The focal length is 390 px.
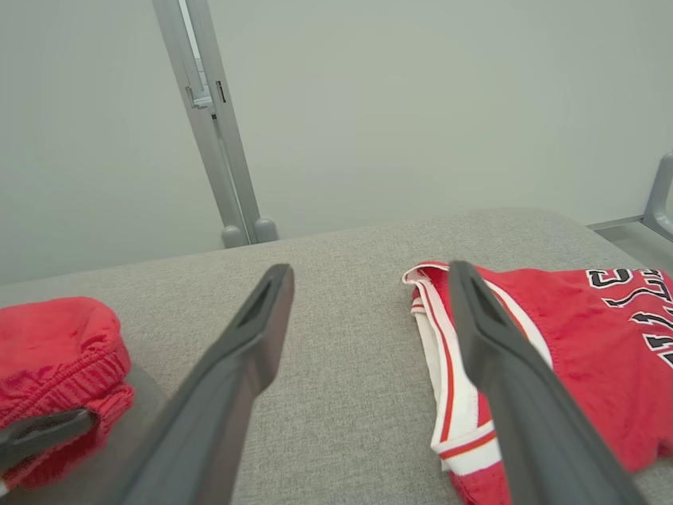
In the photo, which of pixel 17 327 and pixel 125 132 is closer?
pixel 17 327

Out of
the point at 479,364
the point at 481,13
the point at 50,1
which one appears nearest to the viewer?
the point at 479,364

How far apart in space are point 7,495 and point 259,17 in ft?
2.085

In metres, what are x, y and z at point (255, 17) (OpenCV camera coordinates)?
(-0.127, -0.366, 0.602)

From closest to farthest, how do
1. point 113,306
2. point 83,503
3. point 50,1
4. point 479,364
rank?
point 479,364 → point 83,503 → point 113,306 → point 50,1

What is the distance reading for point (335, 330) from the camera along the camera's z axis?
0.977ft

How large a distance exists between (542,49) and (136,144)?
28.65 inches

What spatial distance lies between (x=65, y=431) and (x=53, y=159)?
631mm

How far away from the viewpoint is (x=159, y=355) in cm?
30.0

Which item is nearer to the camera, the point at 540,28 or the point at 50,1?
the point at 50,1

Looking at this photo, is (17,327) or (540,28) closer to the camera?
(17,327)

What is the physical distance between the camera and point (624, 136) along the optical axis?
767mm

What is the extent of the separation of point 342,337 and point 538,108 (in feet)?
2.182

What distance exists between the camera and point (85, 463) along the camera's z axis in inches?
9.14

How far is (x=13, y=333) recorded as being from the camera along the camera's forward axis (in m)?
0.248

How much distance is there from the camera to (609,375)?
201mm

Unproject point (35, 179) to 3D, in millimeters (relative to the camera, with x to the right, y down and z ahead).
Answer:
(-508, -124, 667)

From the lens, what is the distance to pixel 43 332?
249 mm

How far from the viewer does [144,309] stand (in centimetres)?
35.3

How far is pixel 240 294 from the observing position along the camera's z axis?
355 millimetres

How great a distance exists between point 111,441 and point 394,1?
0.675 meters

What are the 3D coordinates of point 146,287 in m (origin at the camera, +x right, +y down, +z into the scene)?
(-0.184, 0.034, 0.386)

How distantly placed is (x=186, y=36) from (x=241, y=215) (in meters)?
0.310
